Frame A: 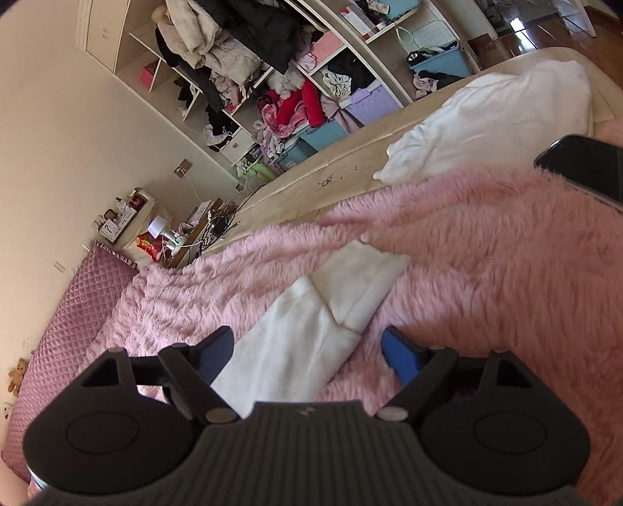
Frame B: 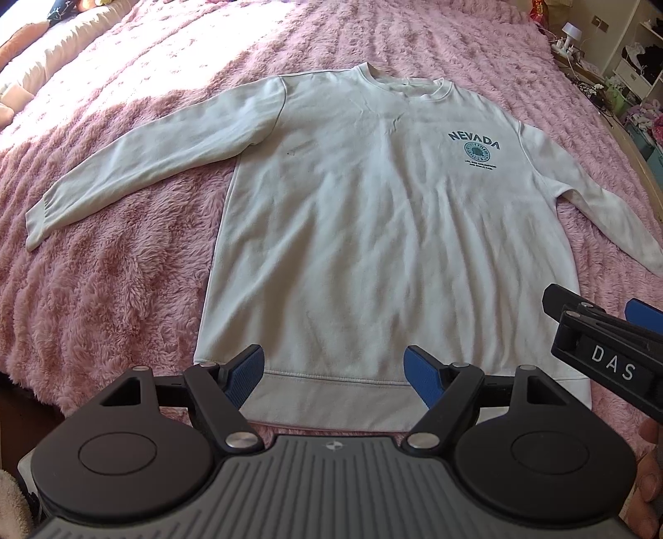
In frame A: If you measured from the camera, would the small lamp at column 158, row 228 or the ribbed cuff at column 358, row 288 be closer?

I'd say the ribbed cuff.

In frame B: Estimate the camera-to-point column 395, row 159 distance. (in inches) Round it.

Depth: 16 inches.

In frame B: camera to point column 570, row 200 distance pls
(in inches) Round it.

Roughly 16 inches.

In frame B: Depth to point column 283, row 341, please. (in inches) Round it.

Roughly 12 inches.

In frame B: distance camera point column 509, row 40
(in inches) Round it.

Roughly 33 inches.

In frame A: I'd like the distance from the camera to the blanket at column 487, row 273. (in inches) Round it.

The depth is 5 inches.

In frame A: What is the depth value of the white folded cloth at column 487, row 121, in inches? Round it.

The white folded cloth at column 487, row 121 sits about 11 inches away.

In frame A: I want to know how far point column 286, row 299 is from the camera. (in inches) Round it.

Approximately 10 inches.

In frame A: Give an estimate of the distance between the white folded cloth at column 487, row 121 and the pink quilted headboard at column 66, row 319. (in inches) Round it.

About 88 inches.

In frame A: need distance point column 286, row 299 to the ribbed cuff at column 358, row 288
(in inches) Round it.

Around 3 inches.

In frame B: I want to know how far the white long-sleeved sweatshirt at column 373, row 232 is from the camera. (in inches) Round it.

14 inches.

